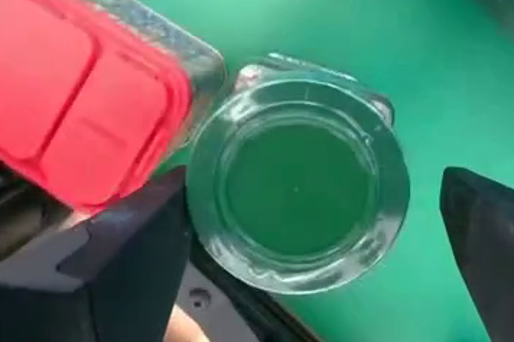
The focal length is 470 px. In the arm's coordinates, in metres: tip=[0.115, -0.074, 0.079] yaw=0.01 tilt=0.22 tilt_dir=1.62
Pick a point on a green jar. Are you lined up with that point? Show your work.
Green jar: at (296, 183)
Where the gripper would land: (305, 185)
Offset right in the picture ≈ -0.003 m
Offset up in the picture ≈ 0.004 m
Picture right, in the arm's axes = (cos(yaw), sin(yaw)) = (cos(0.01), sin(0.01)) = (1.000, 0.010)
Picture up, in the arm's axes = (-sin(yaw), cos(yaw)) = (-0.010, 1.000)
Move = offset right × picture right + offset up × picture up = -0.003 × (1.000, 0.010) + 0.004 × (-0.010, 1.000) = (-0.003, 0.004) m
Target = tip + move = (0.115, -0.074) + (-0.003, 0.004) = (0.112, -0.070) m
Distance to move = √((-0.003)² + 0.004²) = 0.005 m
Lined up (within 0.02 m)? 0.005 < 0.02, so yes
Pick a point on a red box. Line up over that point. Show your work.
Red box: at (57, 100)
Where the gripper would land: (305, 185)
Offset right in the picture ≈ -0.063 m
Offset up in the picture ≈ 0.020 m
Picture right, in the arm's axes = (cos(yaw), sin(yaw)) = (cos(0.01), sin(0.01)) = (1.000, 0.010)
Picture up, in the arm's axes = (-sin(yaw), cos(yaw)) = (-0.010, 1.000)
Move = offset right × picture right + offset up × picture up = -0.063 × (1.000, 0.010) + 0.020 × (-0.010, 1.000) = (-0.063, 0.019) m
Target = tip + move = (0.115, -0.074) + (-0.063, 0.019) = (0.052, -0.055) m
Distance to move = √((-0.063)² + 0.019²) = 0.066 m
Lined up before moving (within 0.02 m)? 0.066 ≥ 0.02, so no
